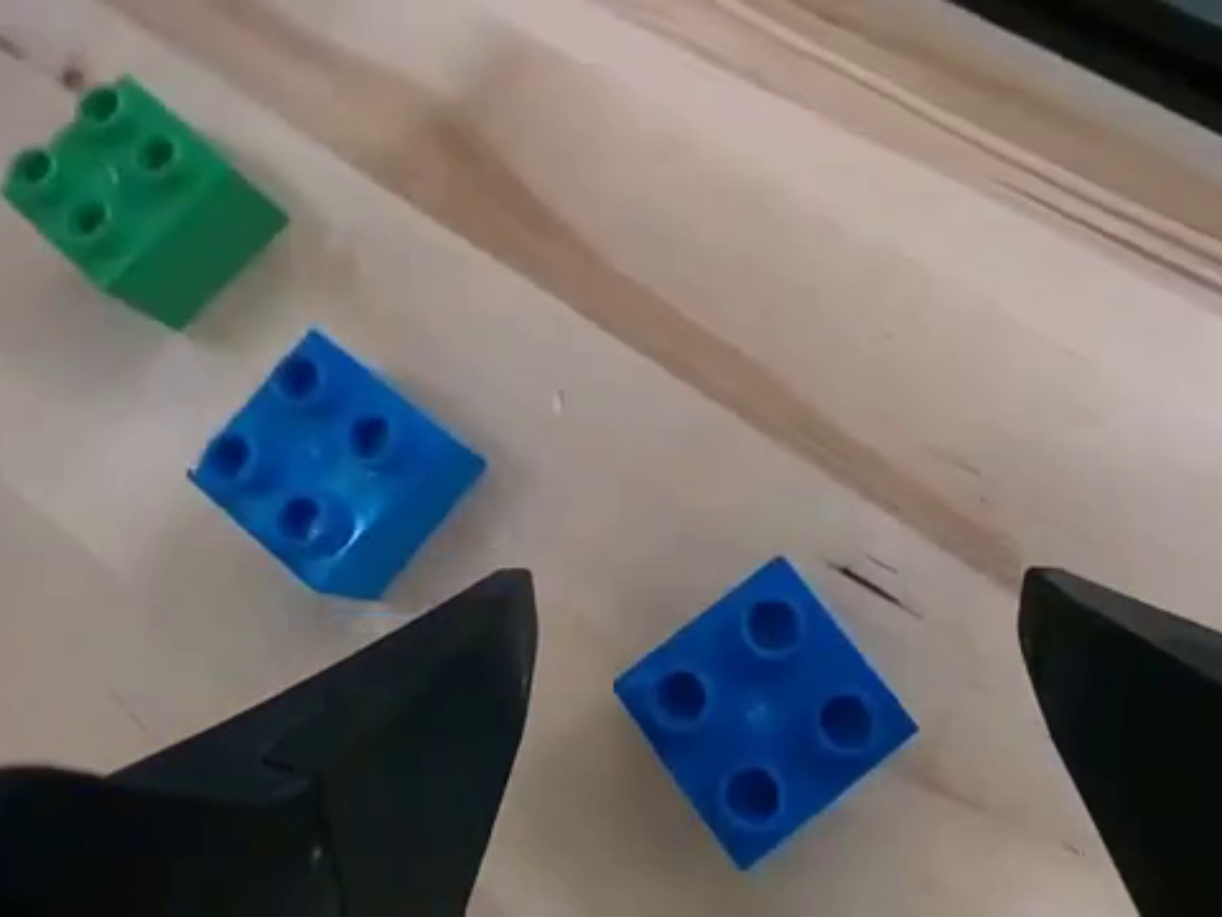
**Question:** From the viewpoint of someone standing in front of the camera but facing toward the lens, on which side, left or right, does the blue block @ (772, 717) sit relative to the small green block @ (131, 192)?
**Answer:** left

**Question:** Suppose a robot must pull the small green block @ (131, 192), not push it, so it ends up further off-centre in the image. Which side of the small green block @ (131, 192) should the gripper hold, right or left?
**Answer:** left

